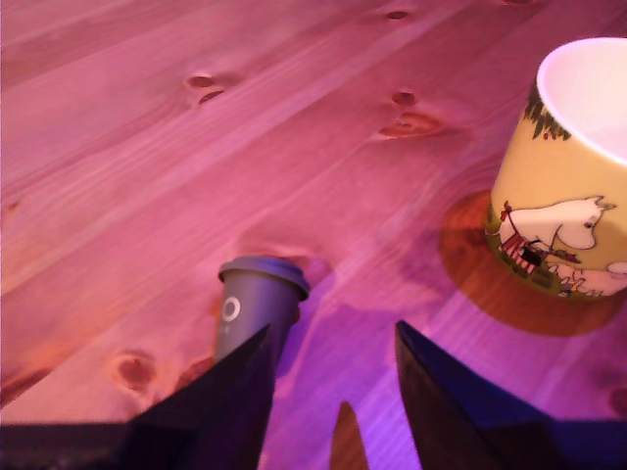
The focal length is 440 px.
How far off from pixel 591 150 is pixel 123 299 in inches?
7.22

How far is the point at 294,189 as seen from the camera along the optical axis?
0.766 feet

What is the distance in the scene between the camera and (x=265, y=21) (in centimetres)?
33.8

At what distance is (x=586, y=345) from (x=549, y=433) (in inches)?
6.11

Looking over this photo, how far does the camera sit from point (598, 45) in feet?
0.577

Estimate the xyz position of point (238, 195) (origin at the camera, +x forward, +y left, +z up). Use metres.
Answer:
(0.229, 0.038, 0.021)

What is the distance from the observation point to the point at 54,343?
0.178 meters

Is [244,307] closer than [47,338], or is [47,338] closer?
[244,307]

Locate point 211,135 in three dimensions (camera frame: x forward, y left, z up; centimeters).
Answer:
(25.7, 5.8, 5.8)

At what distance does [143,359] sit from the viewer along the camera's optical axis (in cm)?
17.5

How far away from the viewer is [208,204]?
225 mm

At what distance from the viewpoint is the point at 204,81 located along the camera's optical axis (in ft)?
0.947

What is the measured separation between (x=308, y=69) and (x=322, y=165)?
0.093m

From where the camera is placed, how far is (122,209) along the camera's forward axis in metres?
0.221

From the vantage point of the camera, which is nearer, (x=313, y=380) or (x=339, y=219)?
(x=313, y=380)

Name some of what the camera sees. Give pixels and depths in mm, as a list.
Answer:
- capsule (253,308): 158 mm
- mug (568,196): 156 mm

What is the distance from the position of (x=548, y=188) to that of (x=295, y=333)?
4.37 inches

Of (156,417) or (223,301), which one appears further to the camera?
(223,301)
